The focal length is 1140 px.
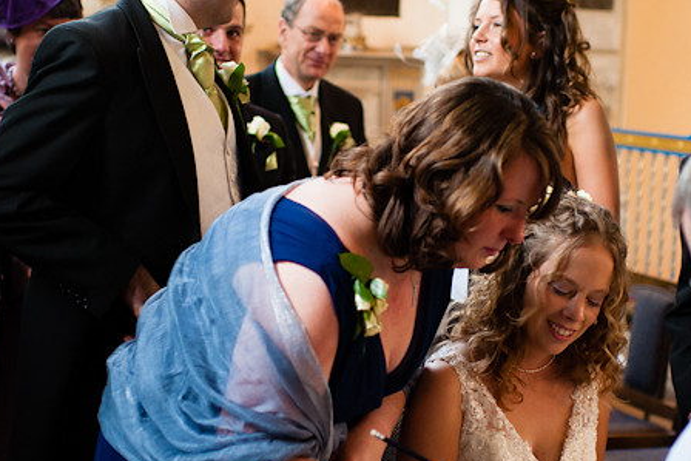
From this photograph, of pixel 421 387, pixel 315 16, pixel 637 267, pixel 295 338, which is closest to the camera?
pixel 295 338

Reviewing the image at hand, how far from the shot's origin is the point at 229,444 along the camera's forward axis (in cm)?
158

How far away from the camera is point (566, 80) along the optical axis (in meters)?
2.97

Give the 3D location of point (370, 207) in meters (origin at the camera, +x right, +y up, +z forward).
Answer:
(0.04, 0.03, 1.65)

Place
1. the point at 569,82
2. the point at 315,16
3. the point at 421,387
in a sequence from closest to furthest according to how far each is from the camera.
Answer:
the point at 421,387 < the point at 569,82 < the point at 315,16

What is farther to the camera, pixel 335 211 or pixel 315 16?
pixel 315 16

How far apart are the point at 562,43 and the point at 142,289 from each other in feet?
4.39

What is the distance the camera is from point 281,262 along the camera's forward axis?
1.59 metres

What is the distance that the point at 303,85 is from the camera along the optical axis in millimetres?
4757

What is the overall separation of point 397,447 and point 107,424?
478 mm

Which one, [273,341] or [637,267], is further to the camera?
[637,267]

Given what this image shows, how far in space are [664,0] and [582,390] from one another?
8009 millimetres

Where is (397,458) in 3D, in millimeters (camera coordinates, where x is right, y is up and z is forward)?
(92, -406, 2015)

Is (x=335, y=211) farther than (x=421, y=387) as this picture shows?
No

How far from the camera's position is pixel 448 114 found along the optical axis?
1.59m

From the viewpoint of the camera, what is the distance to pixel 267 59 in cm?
815

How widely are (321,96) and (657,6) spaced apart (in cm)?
567

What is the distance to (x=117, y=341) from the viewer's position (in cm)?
234

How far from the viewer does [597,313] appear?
7.29 feet

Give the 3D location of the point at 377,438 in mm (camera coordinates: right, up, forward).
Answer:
(50, -329, 1793)

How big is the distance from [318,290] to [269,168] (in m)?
1.24

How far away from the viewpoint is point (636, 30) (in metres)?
9.63

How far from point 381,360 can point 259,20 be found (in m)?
6.66
